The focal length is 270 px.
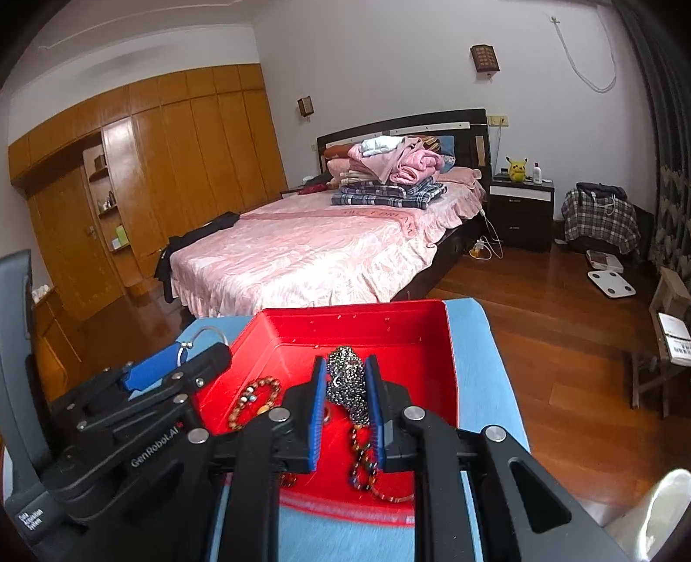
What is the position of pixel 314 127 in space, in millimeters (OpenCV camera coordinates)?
(-374, -1859, 2858)

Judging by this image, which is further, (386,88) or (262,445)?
(386,88)

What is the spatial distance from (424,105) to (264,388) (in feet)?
8.14

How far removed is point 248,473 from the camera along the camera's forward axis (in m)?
0.05

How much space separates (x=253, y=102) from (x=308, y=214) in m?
2.77

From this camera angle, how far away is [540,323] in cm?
95.5

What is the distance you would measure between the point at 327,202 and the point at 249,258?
2.992 feet

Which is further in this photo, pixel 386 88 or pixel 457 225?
pixel 386 88

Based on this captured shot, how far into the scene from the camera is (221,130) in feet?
9.04

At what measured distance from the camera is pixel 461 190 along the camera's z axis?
1578 mm

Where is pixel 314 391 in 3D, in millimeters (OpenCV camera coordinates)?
(-11, 39, 89)

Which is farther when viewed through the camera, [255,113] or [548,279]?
[255,113]

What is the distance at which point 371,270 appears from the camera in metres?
0.95

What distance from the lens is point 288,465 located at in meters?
0.06

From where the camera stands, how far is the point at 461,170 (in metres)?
1.80

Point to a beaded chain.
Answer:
(347, 383)

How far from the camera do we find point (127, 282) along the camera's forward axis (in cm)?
242.8

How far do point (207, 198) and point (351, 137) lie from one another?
183.5 centimetres
